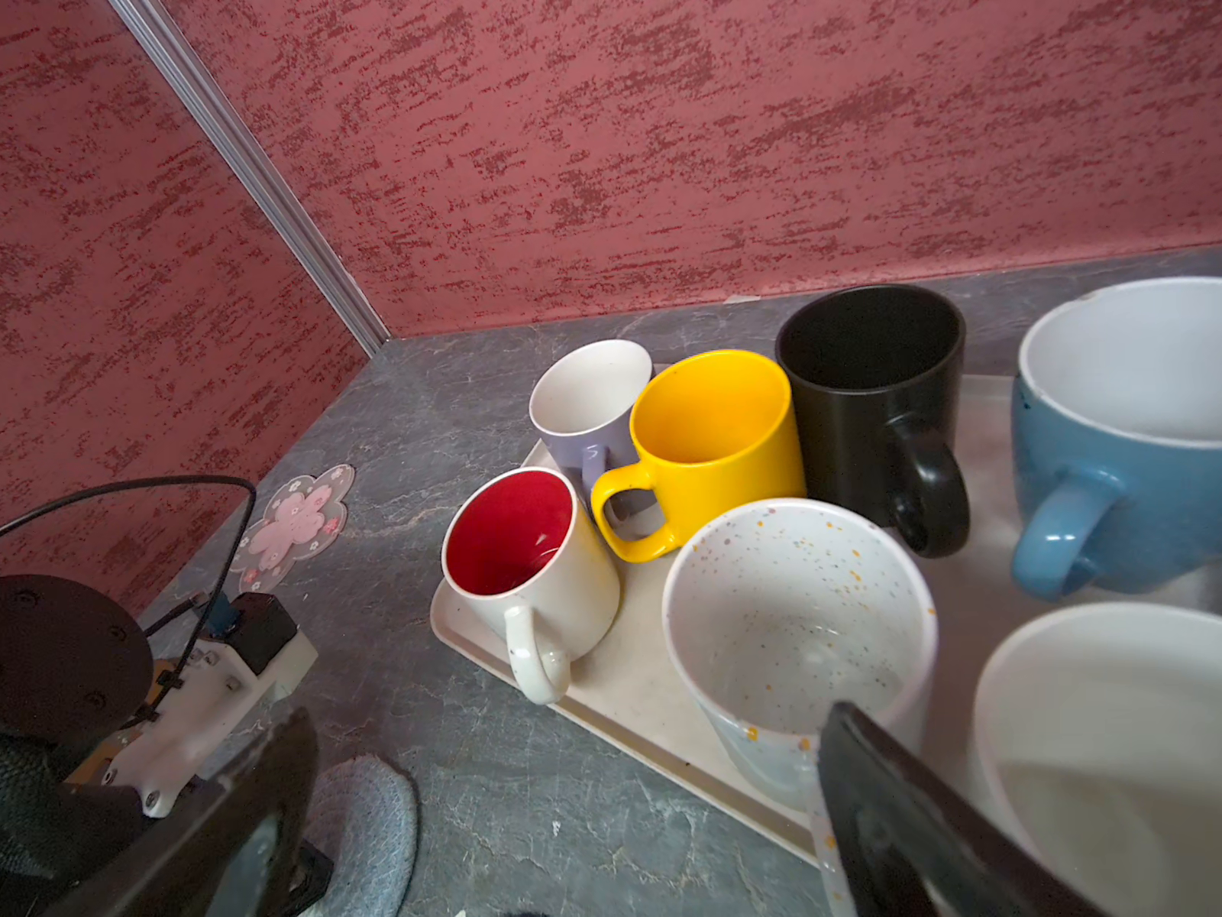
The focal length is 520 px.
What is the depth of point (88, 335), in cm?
55.6
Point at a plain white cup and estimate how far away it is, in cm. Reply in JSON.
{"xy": [1137, 711], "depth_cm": 16.2}
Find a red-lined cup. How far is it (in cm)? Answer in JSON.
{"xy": [557, 568], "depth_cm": 26.1}
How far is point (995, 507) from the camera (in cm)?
26.8
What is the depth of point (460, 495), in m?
0.465
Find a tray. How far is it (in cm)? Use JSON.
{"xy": [628, 698], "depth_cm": 28.0}
